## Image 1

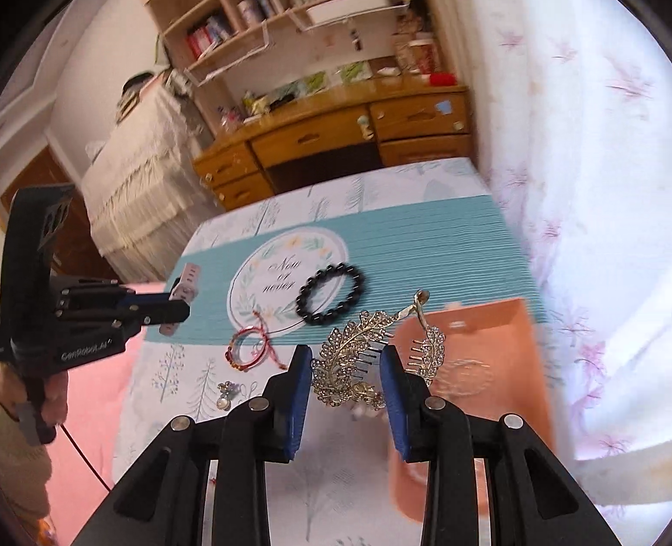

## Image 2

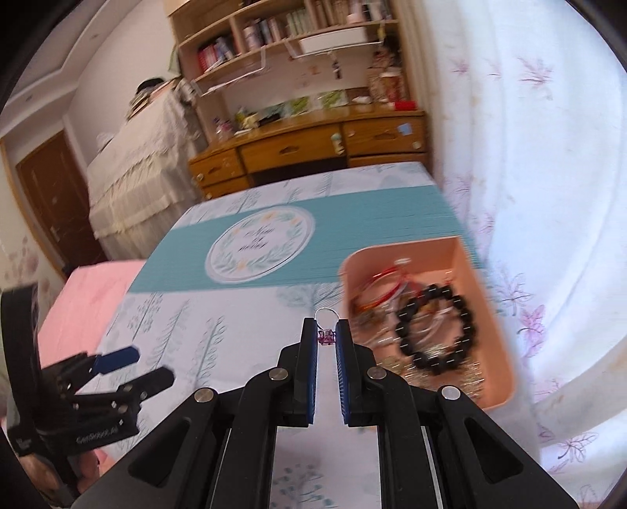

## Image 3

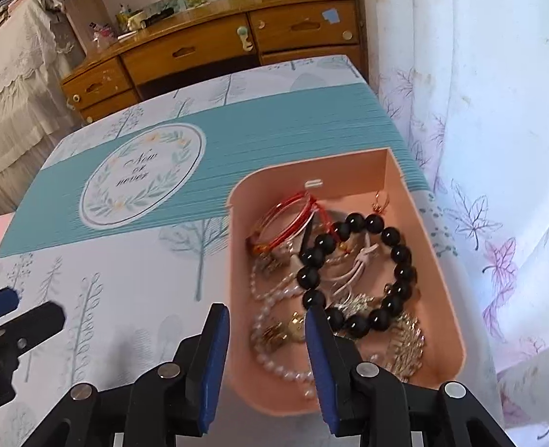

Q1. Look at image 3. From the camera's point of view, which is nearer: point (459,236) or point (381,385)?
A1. point (381,385)

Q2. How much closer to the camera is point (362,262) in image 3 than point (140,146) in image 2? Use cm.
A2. 86.3 cm

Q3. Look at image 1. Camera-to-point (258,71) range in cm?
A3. 113.6 cm

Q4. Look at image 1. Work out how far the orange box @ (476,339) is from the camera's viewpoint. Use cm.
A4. 23.3 cm

